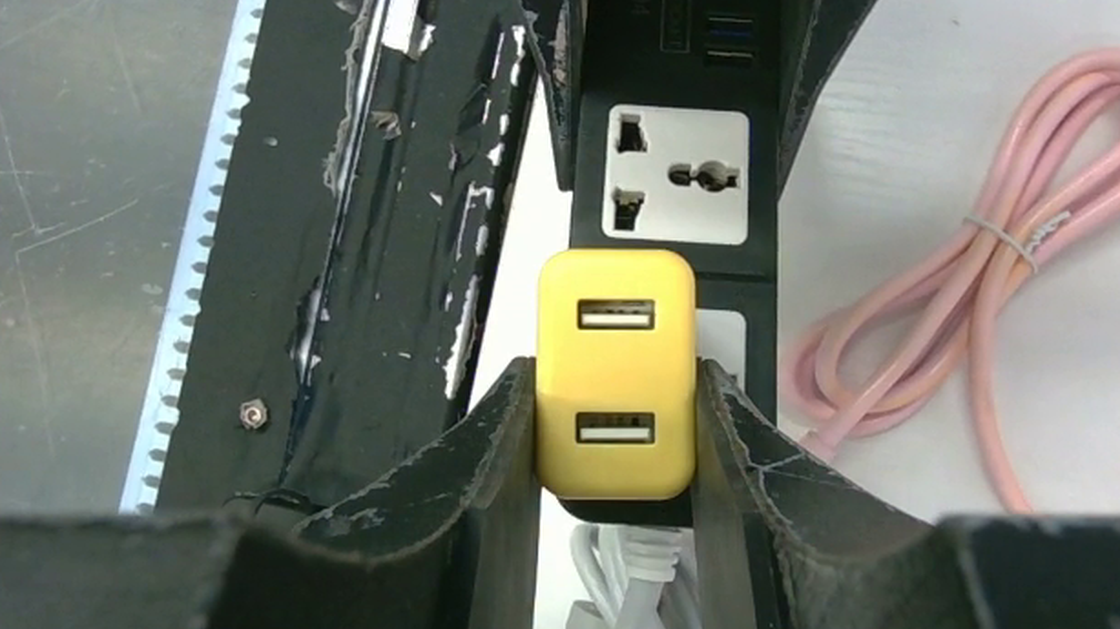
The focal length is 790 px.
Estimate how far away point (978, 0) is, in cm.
28.7
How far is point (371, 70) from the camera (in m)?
0.31
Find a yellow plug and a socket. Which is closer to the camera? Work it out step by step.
Yellow plug: pixel (615, 294), depth ≈ 12.5 cm
Socket: pixel (675, 194), depth ≈ 18.4 cm
Compare the depths: 12.5 < 18.4
Closer: yellow plug
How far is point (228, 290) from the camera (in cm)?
31.3
